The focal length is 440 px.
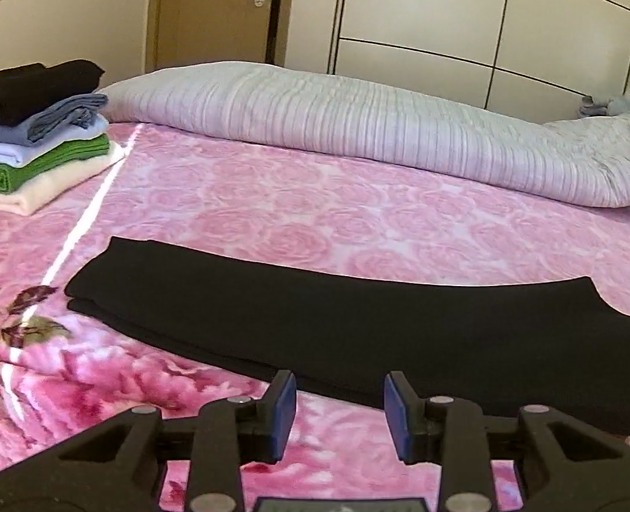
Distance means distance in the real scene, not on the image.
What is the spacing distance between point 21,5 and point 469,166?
184.9cm

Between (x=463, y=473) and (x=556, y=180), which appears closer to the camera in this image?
(x=463, y=473)

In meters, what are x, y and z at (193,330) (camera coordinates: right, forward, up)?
(-0.113, 0.391, -0.067)

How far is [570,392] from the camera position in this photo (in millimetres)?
344

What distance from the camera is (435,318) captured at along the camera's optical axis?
1.479ft

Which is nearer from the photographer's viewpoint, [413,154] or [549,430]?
[549,430]

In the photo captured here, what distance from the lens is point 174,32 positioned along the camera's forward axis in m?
2.24

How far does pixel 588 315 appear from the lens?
46.1 cm

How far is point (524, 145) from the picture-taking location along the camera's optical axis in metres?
0.97

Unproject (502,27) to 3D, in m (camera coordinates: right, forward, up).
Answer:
(0.975, 1.953, 1.237)

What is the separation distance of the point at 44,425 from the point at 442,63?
2.34m

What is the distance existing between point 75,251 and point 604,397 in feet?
2.04

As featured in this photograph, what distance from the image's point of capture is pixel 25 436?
293 mm

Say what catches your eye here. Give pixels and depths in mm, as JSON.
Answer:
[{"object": "black garment", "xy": [407, 323], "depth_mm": 442}, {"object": "striped grey quilt", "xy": [379, 131], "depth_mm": 959}, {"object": "wardrobe", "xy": [496, 1], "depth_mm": 1894}, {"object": "pink floral bedsheet", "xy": [349, 211], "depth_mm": 735}]

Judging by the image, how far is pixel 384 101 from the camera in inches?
43.16

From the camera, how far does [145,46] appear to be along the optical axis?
2305 mm

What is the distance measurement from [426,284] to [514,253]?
27.3cm

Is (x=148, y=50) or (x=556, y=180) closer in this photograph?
(x=556, y=180)
